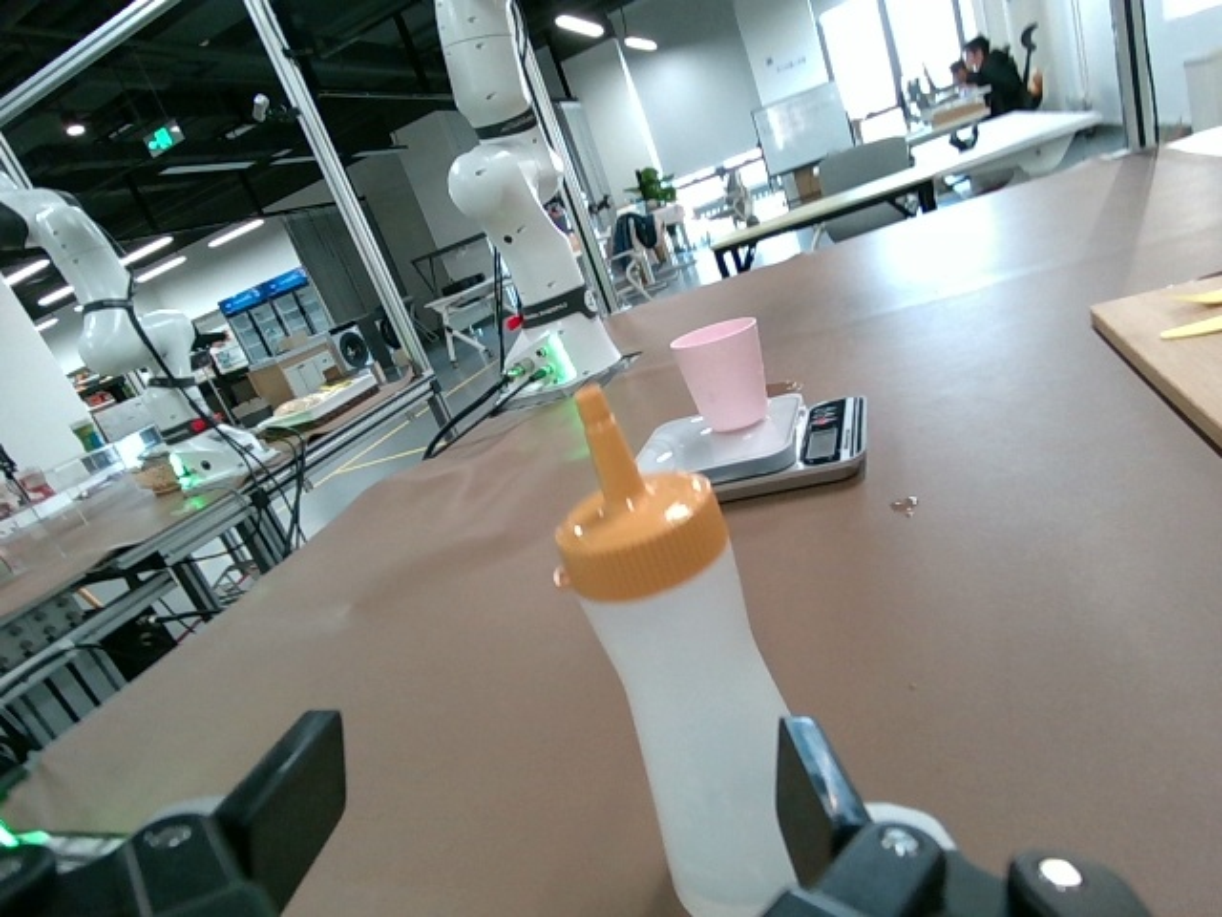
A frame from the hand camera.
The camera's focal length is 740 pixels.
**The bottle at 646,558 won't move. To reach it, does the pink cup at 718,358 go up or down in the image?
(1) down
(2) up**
(1) down

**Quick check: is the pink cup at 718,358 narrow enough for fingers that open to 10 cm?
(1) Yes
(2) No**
(1) Yes

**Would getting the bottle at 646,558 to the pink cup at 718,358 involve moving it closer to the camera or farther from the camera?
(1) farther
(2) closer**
(1) farther

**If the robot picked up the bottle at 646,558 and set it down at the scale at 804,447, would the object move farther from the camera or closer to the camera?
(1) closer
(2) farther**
(2) farther

